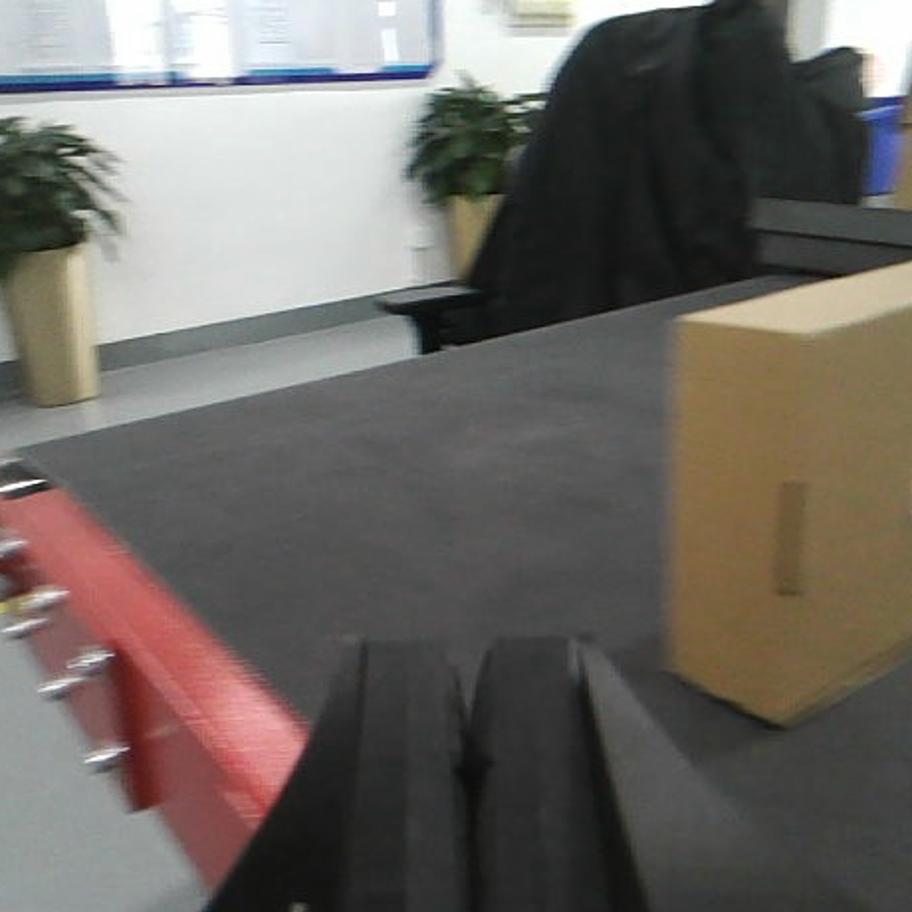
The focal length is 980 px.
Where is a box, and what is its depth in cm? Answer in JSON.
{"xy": [883, 425], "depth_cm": 35.9}
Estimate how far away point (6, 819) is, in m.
1.474
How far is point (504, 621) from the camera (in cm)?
47.8
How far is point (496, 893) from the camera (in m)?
0.077
